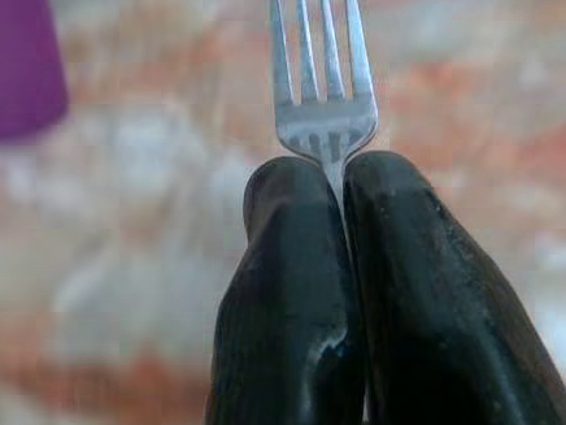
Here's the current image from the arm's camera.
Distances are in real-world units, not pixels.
The distance from point (70, 95) to point (207, 100) is 0.08 m.
The distance from point (427, 108) to point (122, 55) is 0.18 m.
The distance from point (188, 378) to point (344, 130) is 0.08 m.
Point (344, 130) has a depth from the camera of 0.11 m.
Point (122, 55) sits 0.30 m from the camera.
